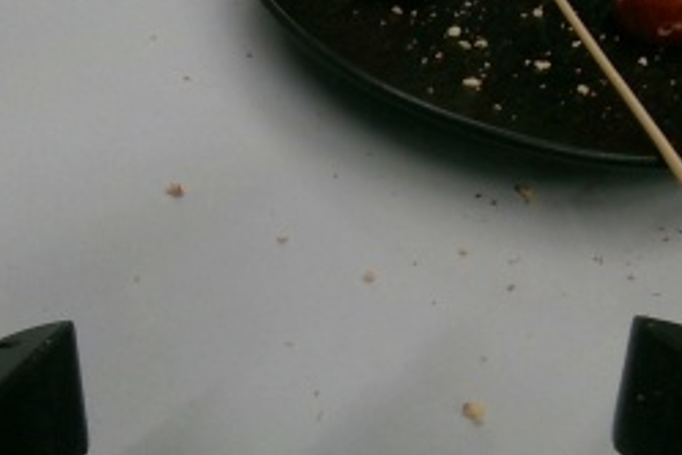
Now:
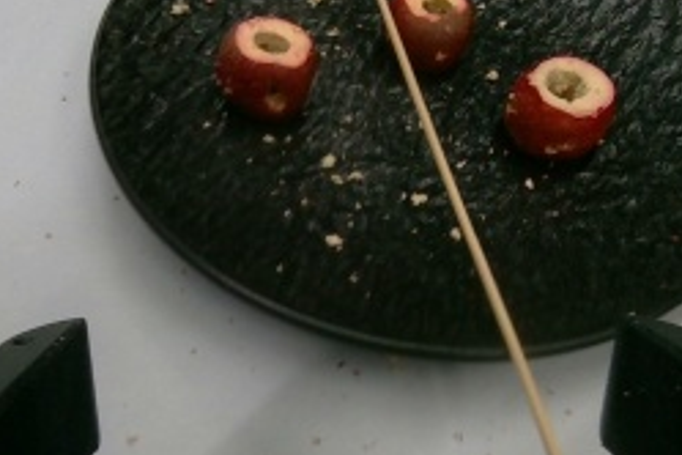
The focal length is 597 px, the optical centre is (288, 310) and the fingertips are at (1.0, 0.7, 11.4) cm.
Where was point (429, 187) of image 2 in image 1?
[550, 57]
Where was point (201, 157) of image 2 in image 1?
[339, 13]
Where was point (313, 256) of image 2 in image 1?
[456, 91]
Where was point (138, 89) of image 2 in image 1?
out of view
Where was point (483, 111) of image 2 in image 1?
[590, 7]
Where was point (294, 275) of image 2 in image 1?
[443, 98]
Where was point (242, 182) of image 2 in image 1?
[379, 36]
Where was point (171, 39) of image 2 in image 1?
out of view
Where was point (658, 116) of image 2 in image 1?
out of view
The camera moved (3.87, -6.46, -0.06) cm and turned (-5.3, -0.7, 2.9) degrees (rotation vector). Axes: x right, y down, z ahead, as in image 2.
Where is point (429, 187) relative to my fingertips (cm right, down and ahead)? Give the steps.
In image 1: (550, 57)
Lens distortion: small
With the camera's turn undone = (550, 57) rotated by (5.3, 0.7, -2.9) degrees = (556, -27)
Parallax in y = -27 - 187 = -214 px
Pixels from centre = -27 - 310 = -337 px
Depth = (focal length * move down - pixels from centre * move ahead) / parallax = (597 * (-6.46) - (-337) * (-0.06)) / (-214) = (-3856.62 - 20.22) / (-214) = -3876.84 / (-214) = 18.1 cm
Right of the camera = (x - centre x) * depth / focal length = (429 - 288) * 18.1 / 597 = 4.3 cm
Down from the camera = (y - centre y) * depth / focal length = (187 - 310) * 18.1 / 597 = -3.7 cm
From the fingertips = (right, down, depth) - fingertips = (4.3, -3.7, 18.1) - (1.0, 0.7, 11.4) = (3.3, -4.4, 6.7) cm
Between the fingers? no
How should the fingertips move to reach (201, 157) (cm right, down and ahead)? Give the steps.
In image 1: (339, 13)
Lens distortion: small
With the camera's turn undone = (339, 13) rotated by (5.3, 0.7, -2.9) degrees = (332, -62)
Parallax in y = -62 - 157 = -219 px
Pixels from centre = -62 - 310 = -372 px
Depth = (focal length * move down - pixels from centre * move ahead) / parallax = (597 * (-6.46) - (-372) * (-0.06)) / (-219) = (-3856.62 - 22.32) / (-219) = -3878.94 / (-219) = 17.7 cm
Right of the camera = (x - centre x) * depth / focal length = (201 - 288) * 17.7 / 597 = -2.6 cm
Down from the camera = (y - centre y) * depth / focal length = (157 - 310) * 17.7 / 597 = -4.5 cm
From the fingertips = (right, down, depth) - fingertips = (-2.6, -4.5, 17.7) - (1.0, 0.7, 11.4) = (-3.6, -5.2, 6.3) cm
Between the fingers? no
